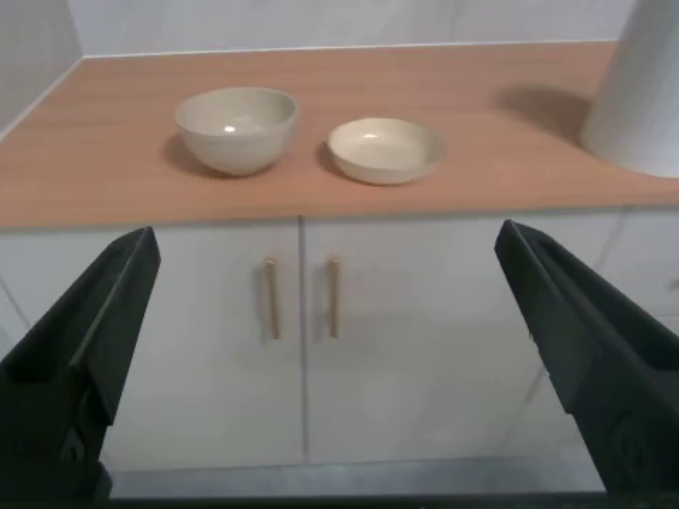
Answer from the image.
In this image, the depth of point x=357, y=314 is roughly 0.631 m.
The direct distance between the shallow cream dish located at x=382, y=149 and point x=218, y=99 works out to 0.215 m.
The shallow cream dish located at x=382, y=149 lies at roughly 0.595 m from the camera.
Straight-line distance, point x=562, y=191 to point x=357, y=314: 0.287 m.
The photo places point x=562, y=191 at a depth of 0.529 m.
